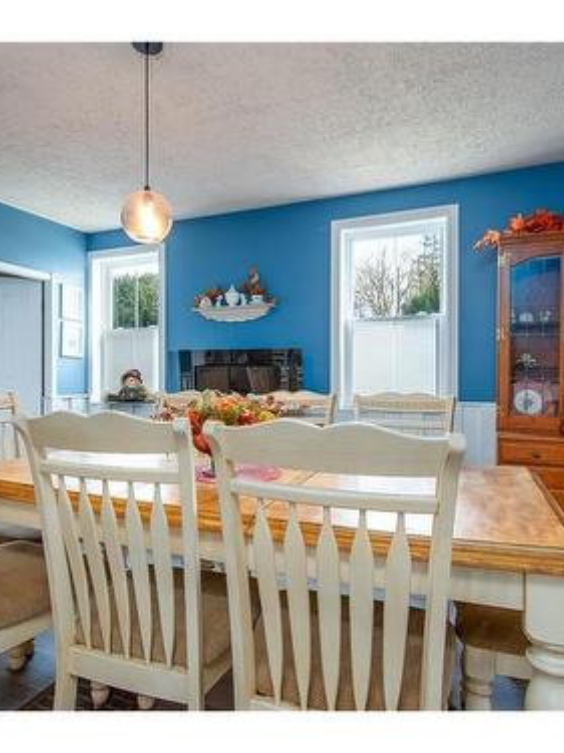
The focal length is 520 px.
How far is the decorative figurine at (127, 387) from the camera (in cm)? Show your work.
Opposite edges: (107, 395), (149, 395)
Real size ~ 37.3 cm
Size in the image = 149 - 107 = 42 px
Distance from the camera = focal length * real size / size in the image = 520 * 37.3 / 42 = 461.8 cm
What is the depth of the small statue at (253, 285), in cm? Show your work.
Opposite edges: (249, 268), (261, 302)
Real size ~ 29.2 cm
Size in the image = sqrt((261 - 249)**2 + (302 - 268)**2) = 36 px
Distance from the camera = focal length * real size / size in the image = 520 * 29.2 / 36 = 421.8 cm
